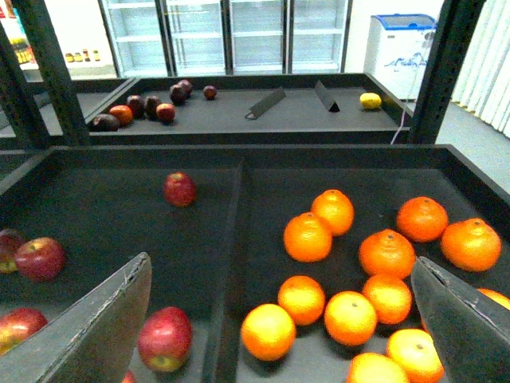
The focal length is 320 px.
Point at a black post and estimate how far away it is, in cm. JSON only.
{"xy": [459, 13], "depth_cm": 75.3}
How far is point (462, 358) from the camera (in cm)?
7.9
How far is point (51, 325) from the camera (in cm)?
6.7
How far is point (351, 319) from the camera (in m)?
0.458
